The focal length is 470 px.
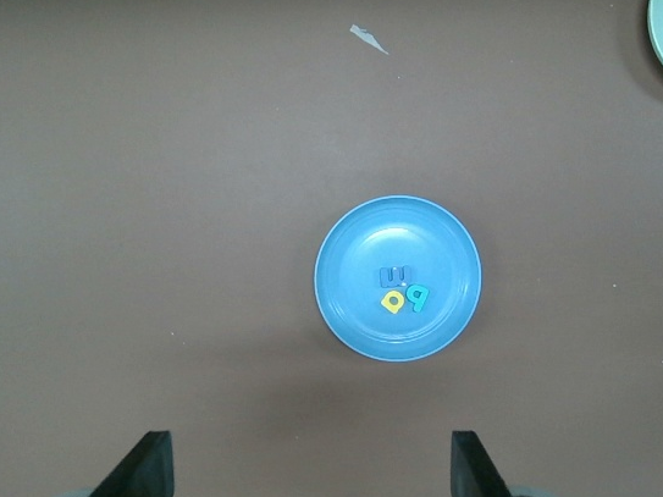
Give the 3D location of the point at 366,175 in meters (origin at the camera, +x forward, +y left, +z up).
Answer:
(0.577, -0.043, 0.088)

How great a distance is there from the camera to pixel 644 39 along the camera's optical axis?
57.0cm

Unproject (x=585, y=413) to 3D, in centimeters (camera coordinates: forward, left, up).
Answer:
(58.4, -32.3, -21.0)

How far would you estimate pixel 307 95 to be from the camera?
0.574m

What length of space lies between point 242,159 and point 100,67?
0.200 metres

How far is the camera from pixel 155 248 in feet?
1.907

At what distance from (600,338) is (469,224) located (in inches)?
8.74

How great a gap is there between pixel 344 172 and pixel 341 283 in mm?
134

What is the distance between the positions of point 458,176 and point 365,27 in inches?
8.27

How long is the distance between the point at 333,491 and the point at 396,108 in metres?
0.484

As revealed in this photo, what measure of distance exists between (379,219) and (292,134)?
146 millimetres

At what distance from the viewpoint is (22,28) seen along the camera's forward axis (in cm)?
57.3

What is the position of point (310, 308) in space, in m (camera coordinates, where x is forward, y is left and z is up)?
(0.582, 0.025, -0.074)

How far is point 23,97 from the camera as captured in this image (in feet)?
1.889

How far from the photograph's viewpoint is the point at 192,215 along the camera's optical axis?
0.580 m

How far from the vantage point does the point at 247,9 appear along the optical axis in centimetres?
57.1

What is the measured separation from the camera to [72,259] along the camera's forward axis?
22.93 inches

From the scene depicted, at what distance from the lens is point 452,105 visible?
57.3cm
